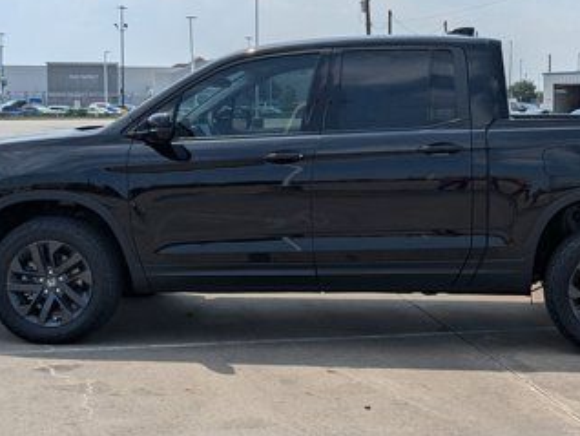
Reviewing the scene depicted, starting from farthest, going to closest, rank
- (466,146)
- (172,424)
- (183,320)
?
(183,320) → (466,146) → (172,424)

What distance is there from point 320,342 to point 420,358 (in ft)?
2.58

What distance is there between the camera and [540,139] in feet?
20.5

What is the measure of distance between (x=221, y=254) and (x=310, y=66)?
1363mm

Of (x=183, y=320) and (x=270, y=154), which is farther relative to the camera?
(x=183, y=320)

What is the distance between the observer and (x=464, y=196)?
629 cm

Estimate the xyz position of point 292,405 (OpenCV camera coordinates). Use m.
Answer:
(0.02, 1.02, 5.51)

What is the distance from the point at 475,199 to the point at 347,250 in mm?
881

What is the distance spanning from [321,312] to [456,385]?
216cm

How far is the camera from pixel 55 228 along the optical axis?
6.65 metres

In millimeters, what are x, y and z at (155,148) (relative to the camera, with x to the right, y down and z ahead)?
(-865, -452, 6500)

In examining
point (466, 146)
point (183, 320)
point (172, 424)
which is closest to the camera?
point (172, 424)

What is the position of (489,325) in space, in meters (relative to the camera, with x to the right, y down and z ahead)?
(1.47, 0.79, 7.31)

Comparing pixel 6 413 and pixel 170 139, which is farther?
pixel 170 139

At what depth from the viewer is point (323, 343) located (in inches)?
269

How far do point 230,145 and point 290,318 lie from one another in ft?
5.81

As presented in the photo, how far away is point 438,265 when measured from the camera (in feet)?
20.9

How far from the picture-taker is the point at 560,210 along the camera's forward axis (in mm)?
6313

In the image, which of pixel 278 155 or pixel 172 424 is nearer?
pixel 172 424

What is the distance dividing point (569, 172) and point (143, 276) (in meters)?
2.85

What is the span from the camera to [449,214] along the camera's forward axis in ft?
20.7

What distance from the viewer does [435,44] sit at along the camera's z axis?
6513 mm

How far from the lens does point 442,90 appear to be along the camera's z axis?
6423mm
